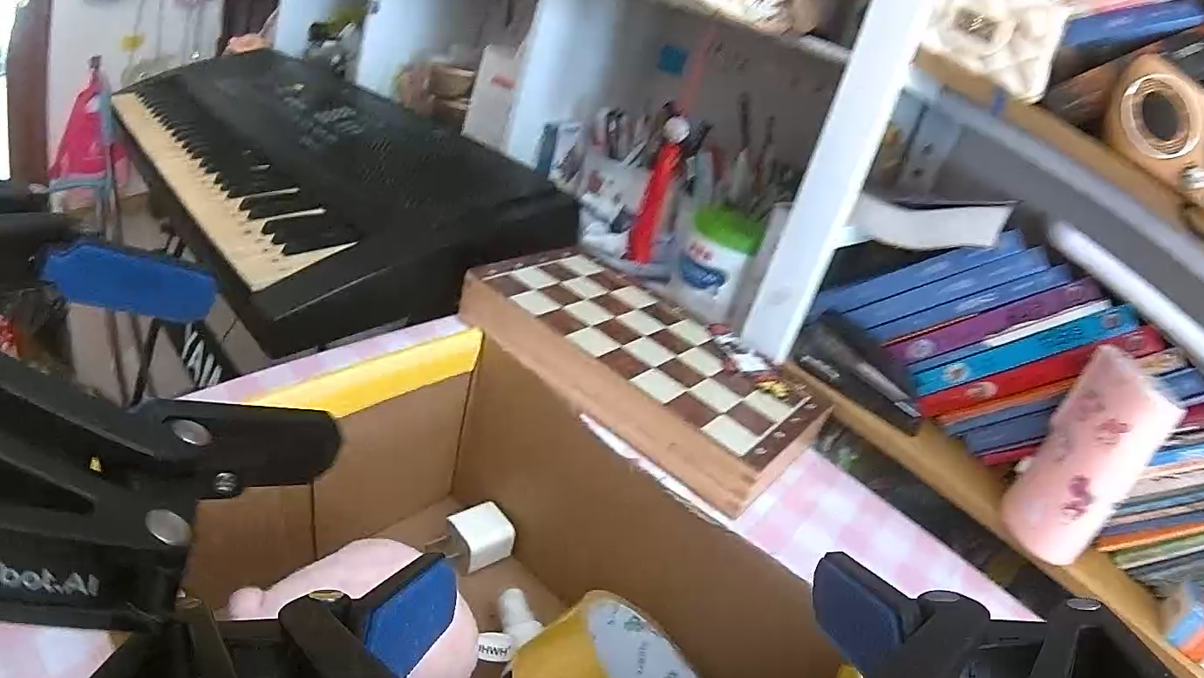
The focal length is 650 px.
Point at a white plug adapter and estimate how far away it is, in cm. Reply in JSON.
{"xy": [479, 537], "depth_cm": 32.4}
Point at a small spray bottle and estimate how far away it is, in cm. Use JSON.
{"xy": [519, 616], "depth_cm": 29.3}
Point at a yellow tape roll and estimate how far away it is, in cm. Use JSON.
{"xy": [613, 668], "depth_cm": 22.9}
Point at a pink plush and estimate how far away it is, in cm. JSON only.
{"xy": [343, 568], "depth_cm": 22.3}
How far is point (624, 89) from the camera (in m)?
0.817
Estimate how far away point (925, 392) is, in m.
0.539
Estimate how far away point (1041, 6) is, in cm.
32.8
